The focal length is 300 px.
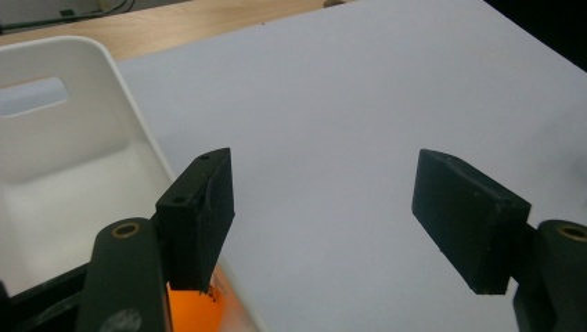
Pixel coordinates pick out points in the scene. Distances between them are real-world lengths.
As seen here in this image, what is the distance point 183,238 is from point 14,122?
0.644 feet

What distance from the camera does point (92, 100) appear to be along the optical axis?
208 mm

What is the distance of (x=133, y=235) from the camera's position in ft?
0.22

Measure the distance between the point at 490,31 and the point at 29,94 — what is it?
583 millimetres

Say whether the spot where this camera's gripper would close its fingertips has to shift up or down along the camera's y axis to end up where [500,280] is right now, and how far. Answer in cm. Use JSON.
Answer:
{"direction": "down", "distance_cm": 2.6}

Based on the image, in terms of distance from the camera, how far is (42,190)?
0.719ft

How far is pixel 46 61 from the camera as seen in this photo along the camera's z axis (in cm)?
17.7

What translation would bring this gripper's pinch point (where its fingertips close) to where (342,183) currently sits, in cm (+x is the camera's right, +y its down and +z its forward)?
(3.4, 1.3, 16.0)

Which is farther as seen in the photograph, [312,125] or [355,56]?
[355,56]

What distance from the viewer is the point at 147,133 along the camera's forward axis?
148 millimetres

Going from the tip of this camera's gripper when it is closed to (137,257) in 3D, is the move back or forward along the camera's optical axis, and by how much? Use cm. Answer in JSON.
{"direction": "back", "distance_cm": 5.1}

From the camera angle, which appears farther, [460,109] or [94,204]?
[460,109]

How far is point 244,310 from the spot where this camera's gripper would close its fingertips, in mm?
66

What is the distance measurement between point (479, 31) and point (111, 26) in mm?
508

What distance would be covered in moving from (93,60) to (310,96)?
19.8 centimetres

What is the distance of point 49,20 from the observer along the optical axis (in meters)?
1.33

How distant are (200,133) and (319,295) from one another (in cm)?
17.2

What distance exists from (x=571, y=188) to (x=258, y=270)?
340mm

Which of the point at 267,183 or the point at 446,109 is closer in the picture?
the point at 267,183

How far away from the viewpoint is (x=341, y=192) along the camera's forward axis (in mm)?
266

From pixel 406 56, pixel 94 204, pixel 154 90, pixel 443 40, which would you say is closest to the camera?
pixel 94 204

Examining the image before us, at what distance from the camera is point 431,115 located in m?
0.34

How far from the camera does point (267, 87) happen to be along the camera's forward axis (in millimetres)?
317

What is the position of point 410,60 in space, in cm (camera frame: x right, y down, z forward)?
(15.1, -13.7, 38.6)

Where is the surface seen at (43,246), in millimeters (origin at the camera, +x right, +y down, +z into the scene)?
(-169, 55, 201)

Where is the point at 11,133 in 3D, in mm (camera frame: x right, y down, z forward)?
(-182, -21, 193)

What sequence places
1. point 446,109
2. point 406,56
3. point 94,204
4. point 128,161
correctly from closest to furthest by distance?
point 94,204 < point 128,161 < point 446,109 < point 406,56
